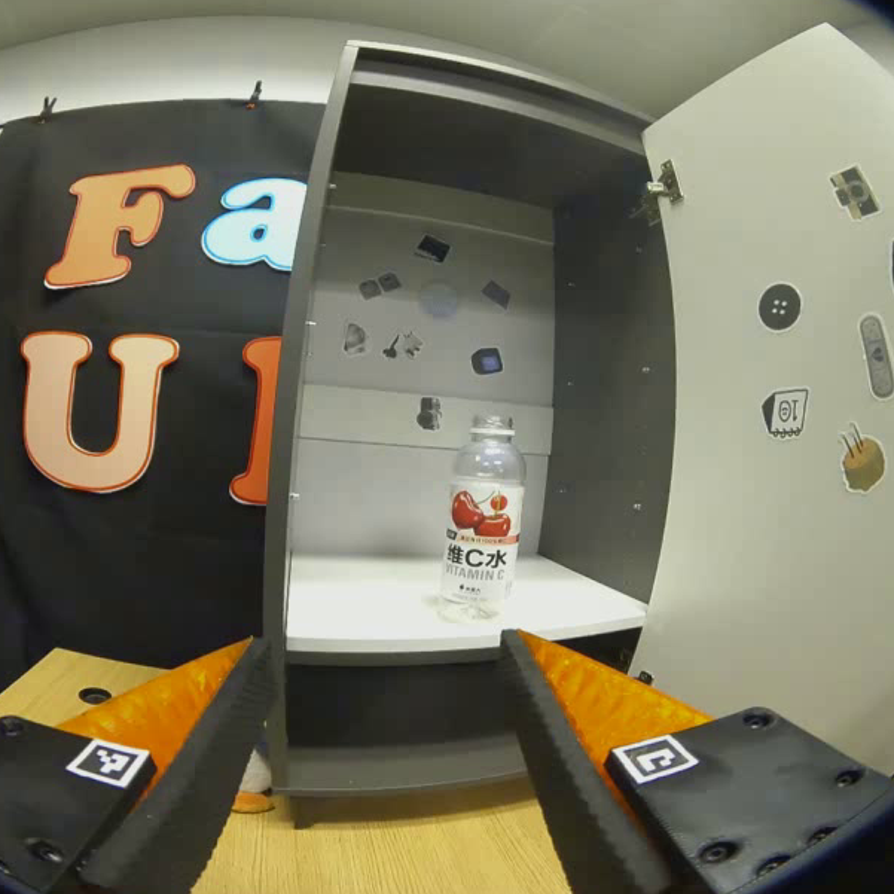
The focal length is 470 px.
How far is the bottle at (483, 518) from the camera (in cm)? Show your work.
Actual size ≈ 6.1 cm
Opposite edges: (447, 515), (520, 522)
Size in pixels = √((520 − 447)² + (522 − 515)²) = 73 px
Depth = focal length × actual size / size in pixels = 470 × 6.1 / 73 = 39.3 cm
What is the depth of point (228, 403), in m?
0.75
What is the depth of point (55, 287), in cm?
71.0
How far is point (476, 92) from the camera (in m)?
0.38
